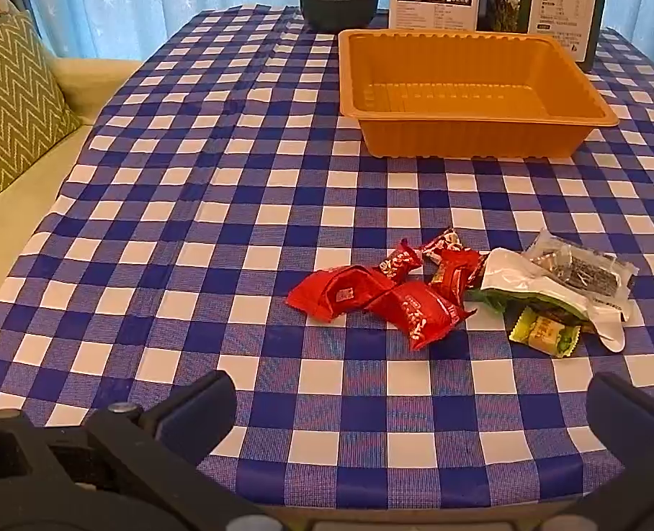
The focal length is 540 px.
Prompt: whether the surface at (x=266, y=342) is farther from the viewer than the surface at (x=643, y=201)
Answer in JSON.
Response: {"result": false}

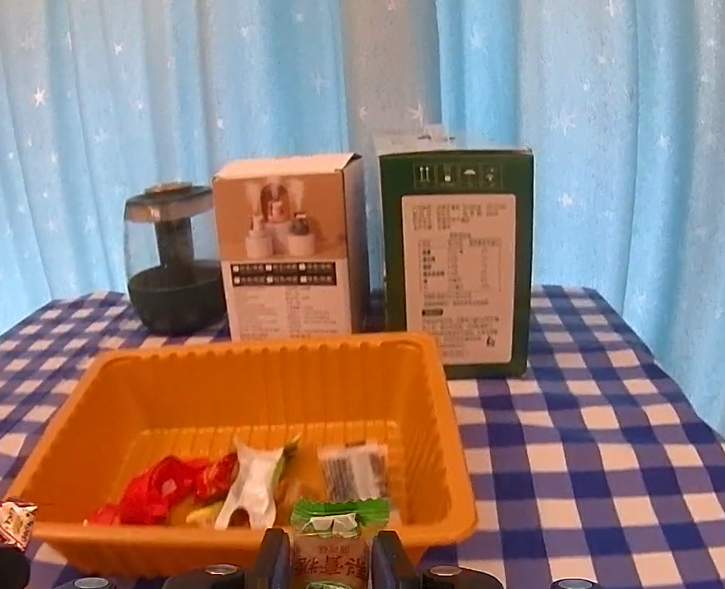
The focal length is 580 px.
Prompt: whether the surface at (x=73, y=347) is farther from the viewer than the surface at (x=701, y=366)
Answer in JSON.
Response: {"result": false}

